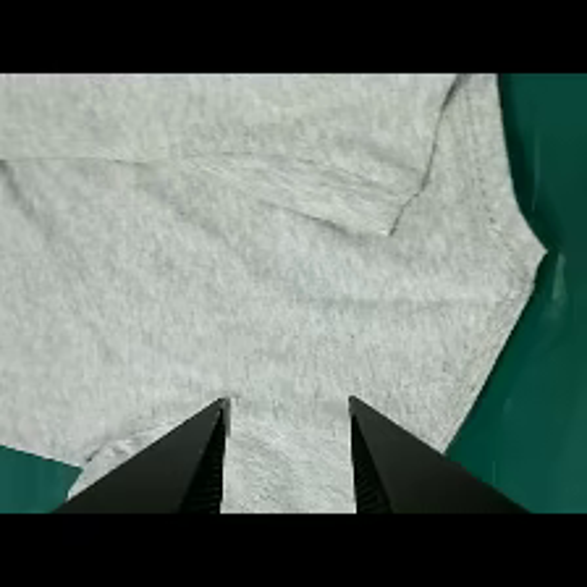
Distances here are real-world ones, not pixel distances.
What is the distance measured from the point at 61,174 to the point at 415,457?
1.008ft

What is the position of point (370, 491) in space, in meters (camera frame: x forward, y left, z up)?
(0.138, -0.027, -0.038)

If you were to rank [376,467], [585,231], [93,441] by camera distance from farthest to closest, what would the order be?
[93,441] → [585,231] → [376,467]

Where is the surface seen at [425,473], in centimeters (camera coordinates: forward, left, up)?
(11.7, -3.3, -2.9)

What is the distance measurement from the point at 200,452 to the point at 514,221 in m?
0.23

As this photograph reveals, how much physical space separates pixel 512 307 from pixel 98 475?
28.4 centimetres

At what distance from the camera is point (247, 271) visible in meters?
0.35

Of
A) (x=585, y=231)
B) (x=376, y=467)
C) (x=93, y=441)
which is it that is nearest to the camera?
(x=376, y=467)

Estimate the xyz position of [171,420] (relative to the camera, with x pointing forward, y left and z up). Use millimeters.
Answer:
(388, 54, -61)

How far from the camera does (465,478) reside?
114mm

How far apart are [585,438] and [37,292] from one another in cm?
33.6

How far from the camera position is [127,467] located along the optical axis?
0.402 ft

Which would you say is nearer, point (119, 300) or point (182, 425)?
point (182, 425)

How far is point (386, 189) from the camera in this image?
0.31 m

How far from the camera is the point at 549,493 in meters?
0.33

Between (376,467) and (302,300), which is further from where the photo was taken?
(302,300)

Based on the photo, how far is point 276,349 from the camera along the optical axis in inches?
13.90

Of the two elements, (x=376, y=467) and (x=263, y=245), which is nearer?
(x=376, y=467)

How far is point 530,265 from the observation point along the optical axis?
0.29m

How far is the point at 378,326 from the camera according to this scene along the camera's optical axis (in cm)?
32.8

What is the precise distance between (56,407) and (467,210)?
0.29 meters

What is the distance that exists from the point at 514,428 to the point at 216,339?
175mm

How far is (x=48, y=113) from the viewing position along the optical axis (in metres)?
0.36
